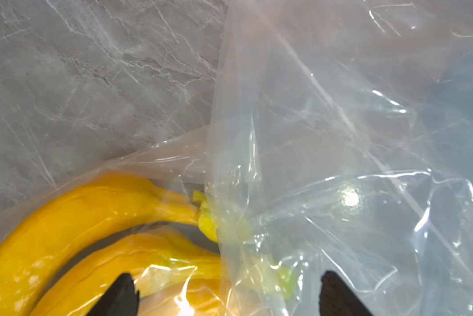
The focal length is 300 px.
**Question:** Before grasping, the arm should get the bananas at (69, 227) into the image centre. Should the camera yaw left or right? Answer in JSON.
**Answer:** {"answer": "left"}

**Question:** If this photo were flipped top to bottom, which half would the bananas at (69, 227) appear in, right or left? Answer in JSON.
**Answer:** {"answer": "left"}

